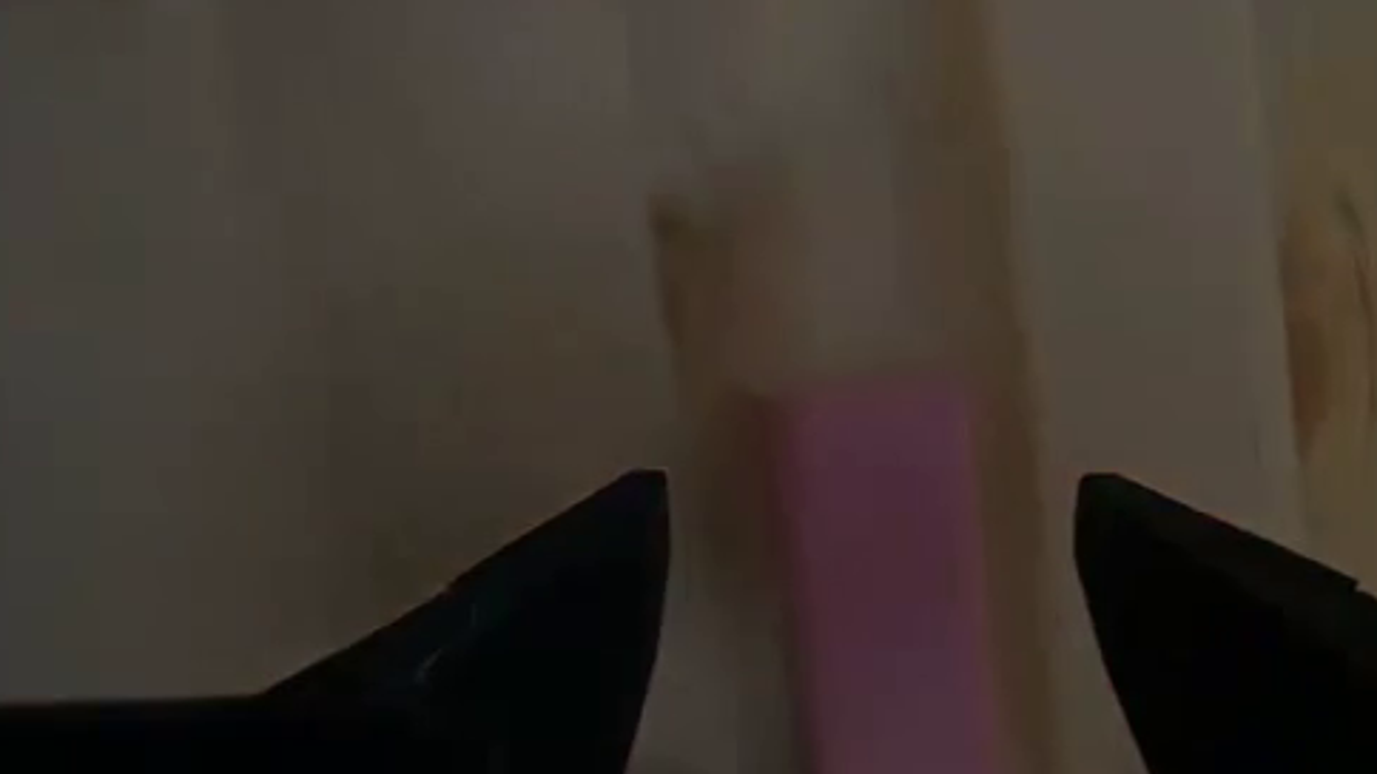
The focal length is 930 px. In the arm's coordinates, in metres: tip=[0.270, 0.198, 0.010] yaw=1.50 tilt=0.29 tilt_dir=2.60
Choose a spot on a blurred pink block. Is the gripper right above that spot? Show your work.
Blurred pink block: at (883, 559)
Where the gripper would land: (850, 468)
Offset right in the image ≈ 0.005 m
Offset up in the image ≈ -0.012 m
Image right, in the arm's axes = (cos(yaw), sin(yaw)) = (cos(1.50), sin(1.50)) = (0.071, 0.997)
Image up, in the arm's axes = (-sin(yaw), cos(yaw)) = (-0.997, 0.071)
Move = offset right × image right + offset up × image up = 0.005 × (0.071, 0.997) + (-0.012) × (-0.997, 0.071) = (0.012, 0.004) m
Target = tip + move = (0.270, 0.198) + (0.012, 0.004) = (0.282, 0.202) m
Distance to move = √(0.012² + 0.004²) = 0.013 m
Lined up (within 0.02 m)? 0.013 < 0.02, so yes
